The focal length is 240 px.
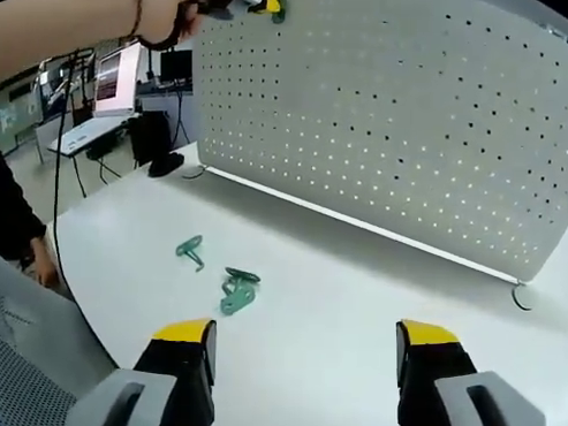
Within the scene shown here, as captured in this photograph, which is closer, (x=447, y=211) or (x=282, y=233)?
(x=447, y=211)

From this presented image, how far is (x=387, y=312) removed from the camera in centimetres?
25.0

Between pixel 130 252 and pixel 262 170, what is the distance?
27.1 centimetres

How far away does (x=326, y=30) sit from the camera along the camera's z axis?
25.5cm

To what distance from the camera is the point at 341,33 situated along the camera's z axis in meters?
0.248

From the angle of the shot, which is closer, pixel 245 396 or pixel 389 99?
pixel 245 396

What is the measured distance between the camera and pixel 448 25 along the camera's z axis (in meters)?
0.168

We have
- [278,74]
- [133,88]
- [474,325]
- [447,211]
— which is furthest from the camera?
[133,88]

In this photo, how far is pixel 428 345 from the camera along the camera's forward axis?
0.072m

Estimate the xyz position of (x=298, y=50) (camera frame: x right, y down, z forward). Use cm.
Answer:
(1.7, -23.2, 29.1)

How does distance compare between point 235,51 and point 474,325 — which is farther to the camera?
point 235,51

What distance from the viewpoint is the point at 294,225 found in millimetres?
383

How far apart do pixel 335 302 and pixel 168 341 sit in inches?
8.63

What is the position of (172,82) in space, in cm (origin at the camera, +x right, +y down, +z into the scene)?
(-138.9, -156.9, 243.0)

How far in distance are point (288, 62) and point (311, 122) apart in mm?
100

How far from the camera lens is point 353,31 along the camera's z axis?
0.238 meters

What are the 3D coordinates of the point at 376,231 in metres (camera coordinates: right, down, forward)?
(0.147, 0.031, 0.369)

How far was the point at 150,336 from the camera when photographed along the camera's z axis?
21.5 cm

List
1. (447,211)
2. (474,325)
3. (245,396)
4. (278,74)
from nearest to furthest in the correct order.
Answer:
(245,396), (474,325), (447,211), (278,74)

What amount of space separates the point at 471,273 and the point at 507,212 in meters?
0.112

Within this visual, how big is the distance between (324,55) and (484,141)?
0.779 feet

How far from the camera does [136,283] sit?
0.893 ft

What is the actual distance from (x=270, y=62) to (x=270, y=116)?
91 millimetres
